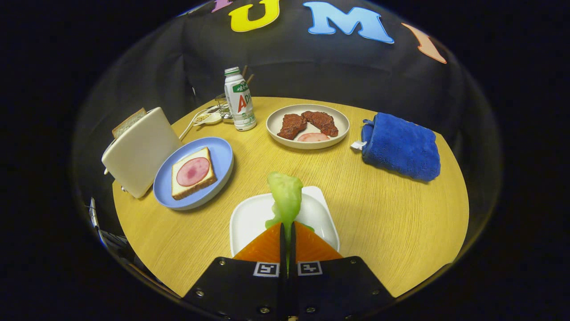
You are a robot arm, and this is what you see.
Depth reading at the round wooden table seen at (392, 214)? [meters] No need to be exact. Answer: 0.18
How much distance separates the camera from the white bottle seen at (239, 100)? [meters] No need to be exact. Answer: 0.31
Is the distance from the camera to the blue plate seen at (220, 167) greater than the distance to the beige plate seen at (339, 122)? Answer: No.
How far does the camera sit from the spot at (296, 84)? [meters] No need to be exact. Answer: 0.53
